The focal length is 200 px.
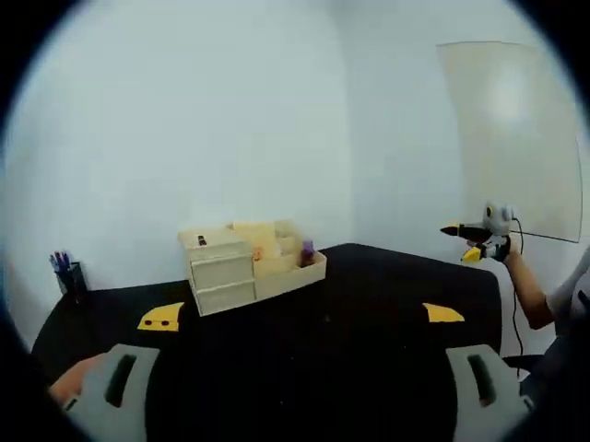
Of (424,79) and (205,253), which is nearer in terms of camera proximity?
(205,253)

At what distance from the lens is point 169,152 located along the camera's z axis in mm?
417

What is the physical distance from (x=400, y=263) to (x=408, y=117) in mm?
577

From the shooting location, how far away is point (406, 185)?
0.693 m

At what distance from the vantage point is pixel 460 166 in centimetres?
50.9

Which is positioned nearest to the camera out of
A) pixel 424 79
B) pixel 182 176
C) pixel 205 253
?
pixel 205 253

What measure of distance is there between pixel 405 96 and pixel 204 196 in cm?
84.9

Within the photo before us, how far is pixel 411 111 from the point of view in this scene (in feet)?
1.984

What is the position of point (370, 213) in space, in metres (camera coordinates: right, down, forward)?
(0.319, -0.035, 0.837)

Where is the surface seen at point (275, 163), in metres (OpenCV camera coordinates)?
(-0.079, -0.192, 0.628)

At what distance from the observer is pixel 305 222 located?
0.738 meters

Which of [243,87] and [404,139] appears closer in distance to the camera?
[243,87]

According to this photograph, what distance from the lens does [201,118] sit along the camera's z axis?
1.491 feet

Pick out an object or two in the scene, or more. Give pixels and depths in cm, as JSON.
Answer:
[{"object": "white wall", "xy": [184, 120], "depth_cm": 42.6}, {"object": "small purple cosmetic bottle", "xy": [307, 251], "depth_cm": 51.5}, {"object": "black table", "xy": [369, 304], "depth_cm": 37.7}]

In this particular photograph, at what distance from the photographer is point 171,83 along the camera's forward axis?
1.213ft

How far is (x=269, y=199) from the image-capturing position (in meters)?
0.633

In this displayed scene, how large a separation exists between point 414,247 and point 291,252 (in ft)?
1.645

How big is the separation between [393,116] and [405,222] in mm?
452
